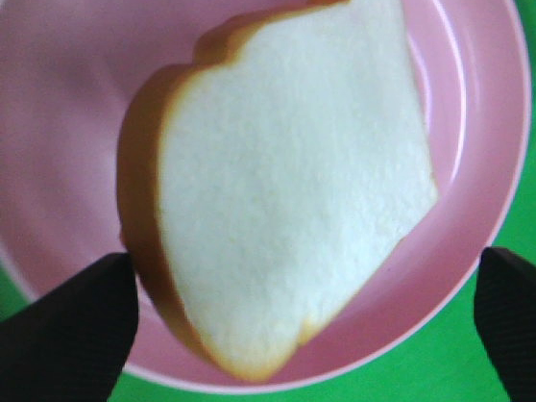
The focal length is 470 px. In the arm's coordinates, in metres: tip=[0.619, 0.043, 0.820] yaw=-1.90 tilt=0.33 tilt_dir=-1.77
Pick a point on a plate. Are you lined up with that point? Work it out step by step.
Plate: at (92, 20)
Spot straight below the gripper: (242, 182)
Offset right in the image ~ -0.046 m
Offset up in the image ~ 0.061 m
Image right, in the arm's axes = (cos(yaw), sin(yaw)) = (cos(-1.90), sin(-1.90)) = (-0.323, -0.946)
Image up, in the arm's axes = (-sin(yaw), cos(yaw)) = (0.946, -0.323)
Move = offset right * image right + offset up * image up = -0.046 * (-0.323, -0.946) + 0.061 * (0.946, -0.323) = (0.073, 0.024) m
Goal = tip + move = (0.619, 0.043) + (0.073, 0.024) = (0.692, 0.067) m
Distance to move = sqrt(0.073**2 + 0.024**2) = 0.077 m
Lined up (within 0.02 m)? 0.077 >= 0.02, so no
